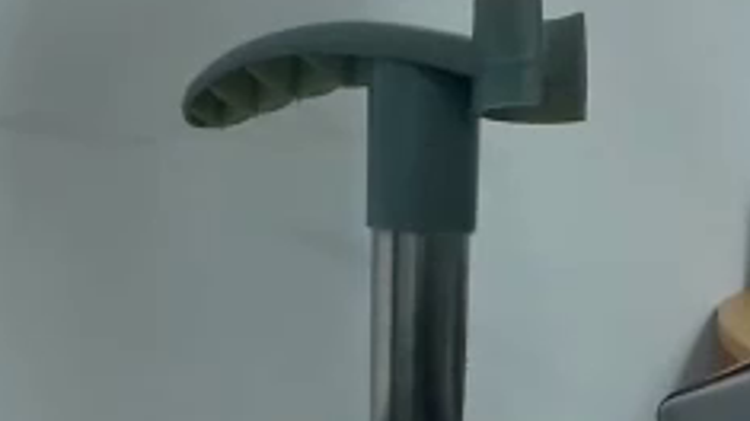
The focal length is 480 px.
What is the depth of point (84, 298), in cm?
17.9
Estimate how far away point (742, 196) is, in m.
0.759
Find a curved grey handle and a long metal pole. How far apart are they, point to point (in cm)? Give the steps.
Curved grey handle: pixel (521, 71), depth ≈ 8.2 cm
Long metal pole: pixel (419, 269), depth ≈ 8.9 cm
Gap across the image ≈ 4.0 cm
Depth gap = 8.9 - 8.2 = 0.7 cm
Total distance = √(gap across the image² + depth gap²) = √(4.0² + 0.7²) = 4.1 cm
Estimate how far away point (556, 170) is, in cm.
38.9
